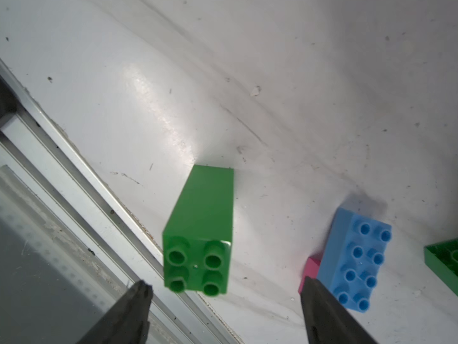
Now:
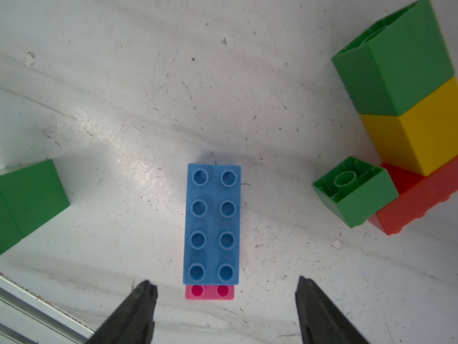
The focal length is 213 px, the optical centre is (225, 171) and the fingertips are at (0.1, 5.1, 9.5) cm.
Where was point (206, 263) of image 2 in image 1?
[350, 293]
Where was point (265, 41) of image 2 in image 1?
[449, 134]
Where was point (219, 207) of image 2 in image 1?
[372, 255]
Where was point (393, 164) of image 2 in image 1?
out of view
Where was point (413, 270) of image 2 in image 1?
out of view
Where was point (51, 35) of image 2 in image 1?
[282, 78]
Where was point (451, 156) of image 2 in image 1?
out of view
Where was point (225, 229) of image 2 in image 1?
[371, 273]
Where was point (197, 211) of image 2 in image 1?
[356, 254]
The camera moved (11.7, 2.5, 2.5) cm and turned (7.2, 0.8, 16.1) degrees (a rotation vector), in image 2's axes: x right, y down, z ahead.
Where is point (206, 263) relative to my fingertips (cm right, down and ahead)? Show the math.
In image 1: (350, 293)
Lens distortion: small
Without the rotation = (350, 293) rotated by (-7.2, -0.8, -16.1) degrees = (390, 286)
Disparity in x = 390 − 206 = 184 px
Pixels from centre = 390 − 225 = 165 px
Depth = (focal length × move right − pixels from centre × move ahead) ÷ disparity = (213 × 11.7 − 165 × 2.5) ÷ 184 = (2492.1 − 412.5) ÷ 184 = 2079.6 ÷ 184 = 11.3 cm
Right of the camera ≈ -1.0 cm
Down from the camera ≈ 4.5 cm
Offset = (right, down, depth) − fingertips = (-1.0, 4.5, 11.3) − (0.1, 5.1, 9.5) = (-1.1, -0.6, 1.8) cm
Between the fingers? no
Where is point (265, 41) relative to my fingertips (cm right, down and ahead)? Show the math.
In image 1: (449, 134)
Lens distortion: small
Without the rotation = (449, 134) rotated by (-7.2, -0.8, -16.1) degrees = (422, 104)
Disparity in x = 422 − 265 = 157 px
Pixels from centre = 422 − 225 = 197 px
Depth = (focal length × move right − pixels from centre × move ahead) ÷ disparity = (213 × 11.7 − 197 × 2.5) ÷ 157 = (2492.1 − 492.5) ÷ 157 = 1999.6 ÷ 157 = 12.7 cm
Right of the camera ≈ 2.4 cm
Down from the camera ≈ -7.2 cm
Offset = (right, down, depth) − fingertips = (2.4, -7.2, 12.7) − (0.1, 5.1, 9.5) = (2.3, -12.3, 3.2) cm
Between the fingers? no
